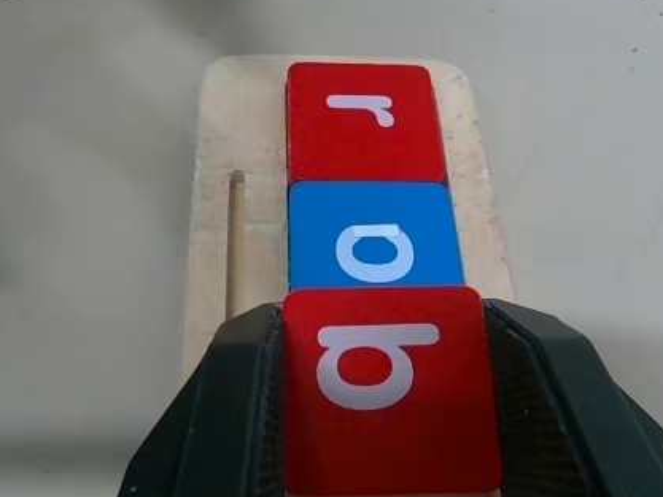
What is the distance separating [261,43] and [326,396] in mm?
99

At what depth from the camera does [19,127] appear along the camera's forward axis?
138mm

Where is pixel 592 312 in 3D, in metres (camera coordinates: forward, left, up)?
(0.127, -0.053, -0.013)

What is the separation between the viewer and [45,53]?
148 mm

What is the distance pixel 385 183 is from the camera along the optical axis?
0.121 meters

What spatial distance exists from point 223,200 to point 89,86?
0.163 feet

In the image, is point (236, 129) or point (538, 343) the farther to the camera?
point (236, 129)

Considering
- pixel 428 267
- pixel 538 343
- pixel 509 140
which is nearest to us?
pixel 538 343

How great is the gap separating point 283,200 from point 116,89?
0.052 m

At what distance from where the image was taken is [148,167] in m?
0.136

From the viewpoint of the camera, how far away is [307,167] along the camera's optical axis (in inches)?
4.75

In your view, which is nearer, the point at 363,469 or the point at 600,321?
the point at 363,469

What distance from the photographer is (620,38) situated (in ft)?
0.553

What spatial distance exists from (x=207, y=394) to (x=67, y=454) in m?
0.051

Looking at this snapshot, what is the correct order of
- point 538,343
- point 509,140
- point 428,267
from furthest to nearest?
point 509,140, point 428,267, point 538,343

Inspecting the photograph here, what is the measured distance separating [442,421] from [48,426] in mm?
68

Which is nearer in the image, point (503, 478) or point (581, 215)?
point (503, 478)

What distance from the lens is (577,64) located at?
16.2 centimetres

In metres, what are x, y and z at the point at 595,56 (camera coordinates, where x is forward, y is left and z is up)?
(0.164, -0.069, 0.050)

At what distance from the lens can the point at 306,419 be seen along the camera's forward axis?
0.088m

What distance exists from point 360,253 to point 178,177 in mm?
47

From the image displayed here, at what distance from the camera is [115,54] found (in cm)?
15.0

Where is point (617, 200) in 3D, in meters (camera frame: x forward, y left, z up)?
(0.142, -0.064, 0.011)
